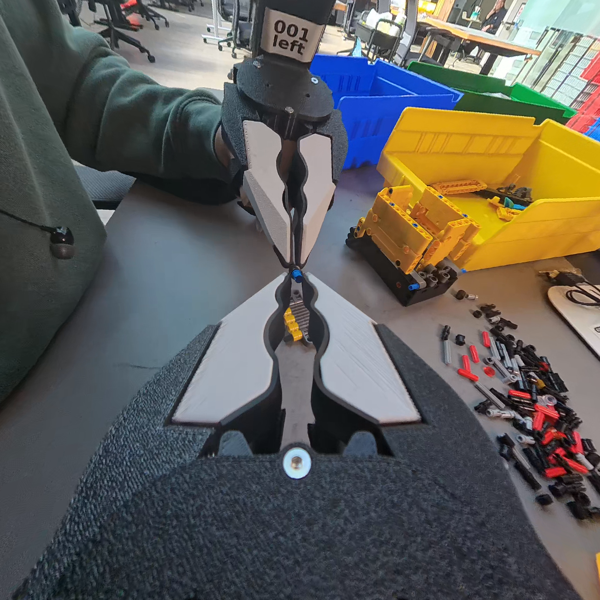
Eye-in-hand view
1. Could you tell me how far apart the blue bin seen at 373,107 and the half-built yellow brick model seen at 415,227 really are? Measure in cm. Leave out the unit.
23.6
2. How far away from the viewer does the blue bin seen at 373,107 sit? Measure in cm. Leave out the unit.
33.9
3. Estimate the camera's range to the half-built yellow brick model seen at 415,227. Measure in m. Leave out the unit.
0.211
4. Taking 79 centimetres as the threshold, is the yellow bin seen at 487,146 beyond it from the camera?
No.
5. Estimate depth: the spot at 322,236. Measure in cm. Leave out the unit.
30.3
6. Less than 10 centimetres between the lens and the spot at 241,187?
No.
